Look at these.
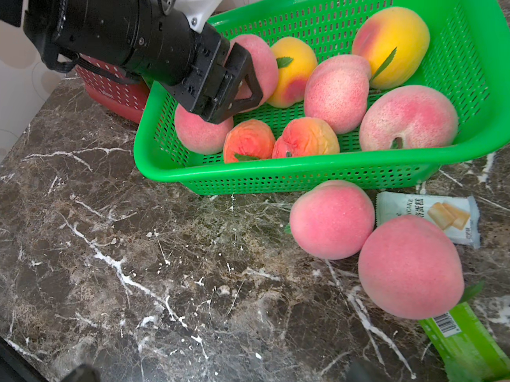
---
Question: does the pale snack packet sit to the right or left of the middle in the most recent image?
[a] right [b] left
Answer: a

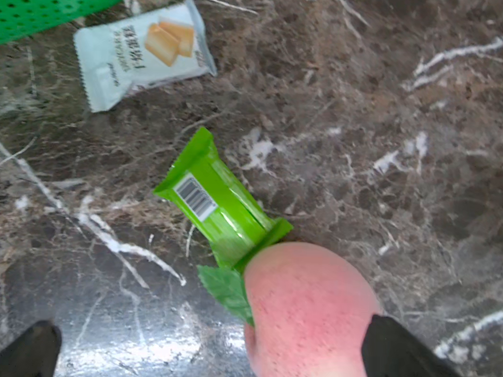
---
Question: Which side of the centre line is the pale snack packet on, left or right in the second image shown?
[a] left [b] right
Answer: a

